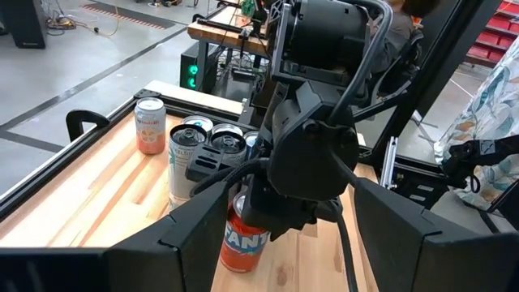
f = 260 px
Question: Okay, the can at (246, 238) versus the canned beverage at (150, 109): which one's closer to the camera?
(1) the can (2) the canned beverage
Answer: 1

